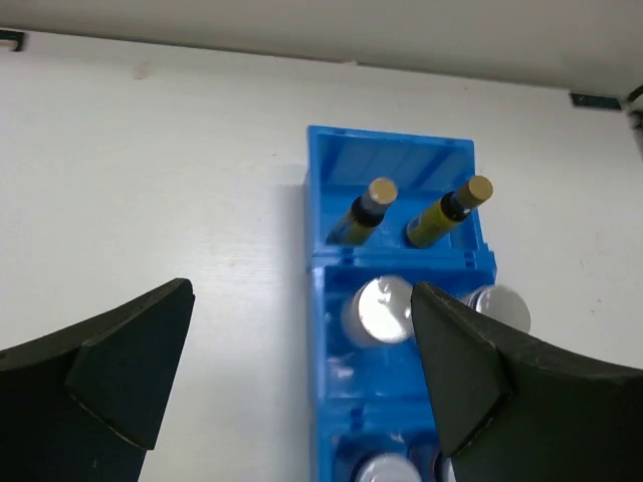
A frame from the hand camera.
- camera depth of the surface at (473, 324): 9.8 centimeters
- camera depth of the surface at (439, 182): 54.9 centimeters
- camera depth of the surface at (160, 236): 47.9 centimeters
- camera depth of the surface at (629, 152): 68.0 centimeters
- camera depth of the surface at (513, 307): 36.3 centimeters
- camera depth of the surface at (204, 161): 52.2 centimeters
